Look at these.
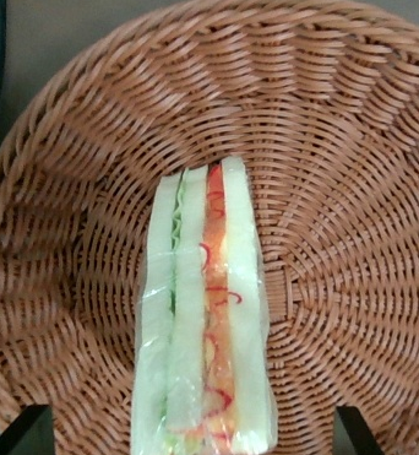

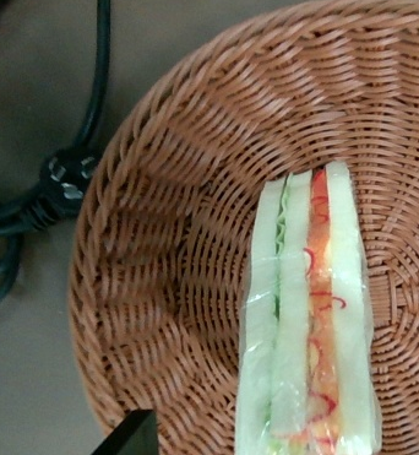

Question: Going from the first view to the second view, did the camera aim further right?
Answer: no

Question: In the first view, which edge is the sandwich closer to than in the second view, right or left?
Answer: left

